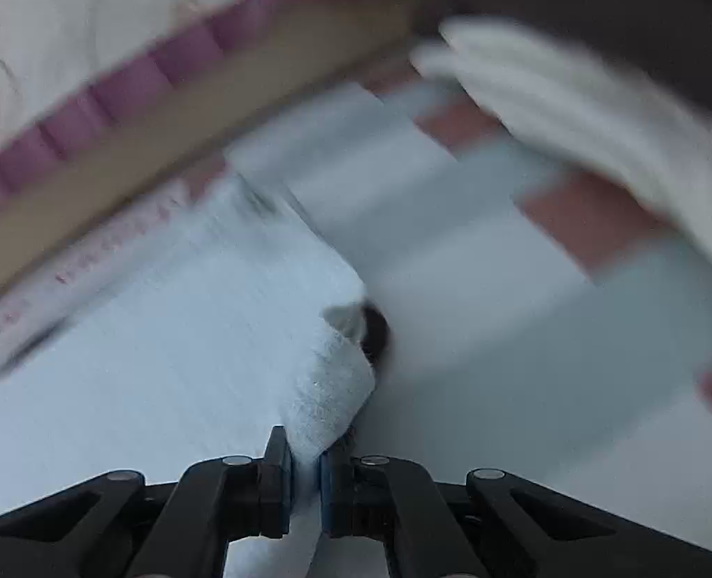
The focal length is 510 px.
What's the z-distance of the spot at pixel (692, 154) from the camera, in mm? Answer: 180 mm
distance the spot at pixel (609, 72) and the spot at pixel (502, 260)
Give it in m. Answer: 0.108 m
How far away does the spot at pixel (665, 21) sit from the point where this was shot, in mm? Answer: 163 mm
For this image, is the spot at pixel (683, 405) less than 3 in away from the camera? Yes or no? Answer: no
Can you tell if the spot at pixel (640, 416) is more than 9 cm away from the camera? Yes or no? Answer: yes
